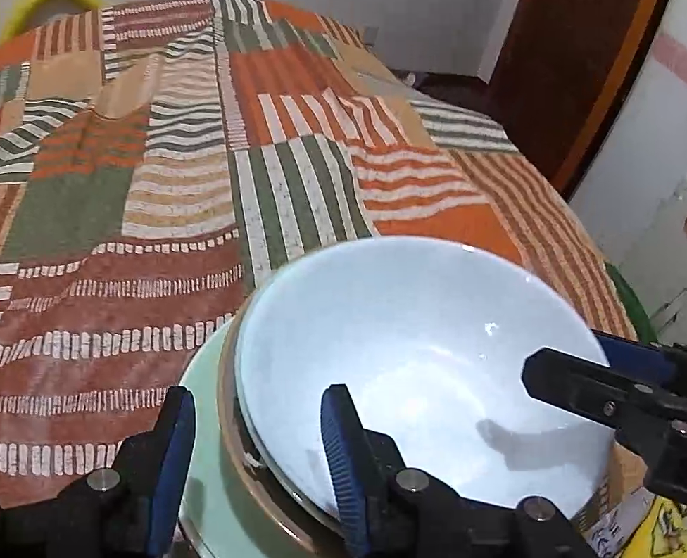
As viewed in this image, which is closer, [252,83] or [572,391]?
[572,391]

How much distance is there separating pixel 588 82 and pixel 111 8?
6.477ft

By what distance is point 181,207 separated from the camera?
0.31 meters

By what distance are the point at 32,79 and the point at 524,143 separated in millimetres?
2250

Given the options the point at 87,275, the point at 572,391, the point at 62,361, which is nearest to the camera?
the point at 572,391

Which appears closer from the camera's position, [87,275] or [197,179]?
[87,275]

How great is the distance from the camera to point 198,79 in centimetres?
47.0

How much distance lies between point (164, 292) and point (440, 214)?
0.22m

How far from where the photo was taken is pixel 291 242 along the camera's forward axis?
0.29 m

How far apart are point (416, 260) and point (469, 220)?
0.17 metres

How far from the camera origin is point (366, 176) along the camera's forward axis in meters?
0.37

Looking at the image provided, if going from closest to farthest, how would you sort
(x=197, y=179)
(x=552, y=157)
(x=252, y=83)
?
(x=197, y=179) → (x=252, y=83) → (x=552, y=157)

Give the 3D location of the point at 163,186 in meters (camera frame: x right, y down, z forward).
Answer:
(-0.143, -0.076, 0.322)

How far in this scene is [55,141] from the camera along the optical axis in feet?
1.10

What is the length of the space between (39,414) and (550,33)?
2.39 meters

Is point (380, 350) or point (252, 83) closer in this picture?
point (380, 350)

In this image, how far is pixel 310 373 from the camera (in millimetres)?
165

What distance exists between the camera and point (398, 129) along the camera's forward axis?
430mm

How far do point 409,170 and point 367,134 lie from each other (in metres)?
0.06

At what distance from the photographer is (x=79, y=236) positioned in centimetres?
27.9

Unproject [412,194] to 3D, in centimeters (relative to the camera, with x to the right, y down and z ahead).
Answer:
(6.1, -7.2, 36.7)

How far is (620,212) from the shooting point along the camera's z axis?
1.23 meters

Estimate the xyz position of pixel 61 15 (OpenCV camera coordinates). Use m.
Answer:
(-0.856, -0.875, 0.981)
